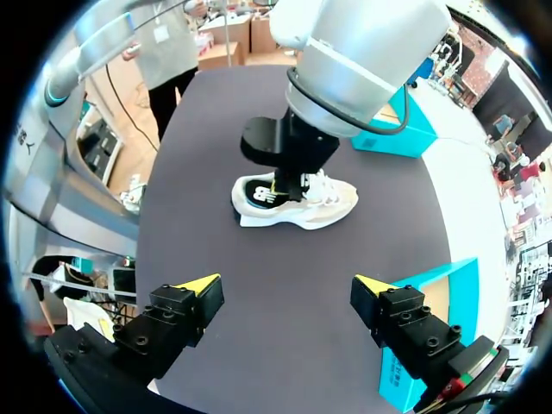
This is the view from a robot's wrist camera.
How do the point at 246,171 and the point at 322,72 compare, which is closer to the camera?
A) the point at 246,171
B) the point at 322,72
B
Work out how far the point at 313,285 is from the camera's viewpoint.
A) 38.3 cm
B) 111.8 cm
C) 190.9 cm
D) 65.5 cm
A
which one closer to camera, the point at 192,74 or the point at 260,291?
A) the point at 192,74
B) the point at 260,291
B
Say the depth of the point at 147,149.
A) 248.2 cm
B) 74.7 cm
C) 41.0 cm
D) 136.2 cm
D
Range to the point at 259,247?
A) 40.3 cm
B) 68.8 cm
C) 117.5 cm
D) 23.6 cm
A
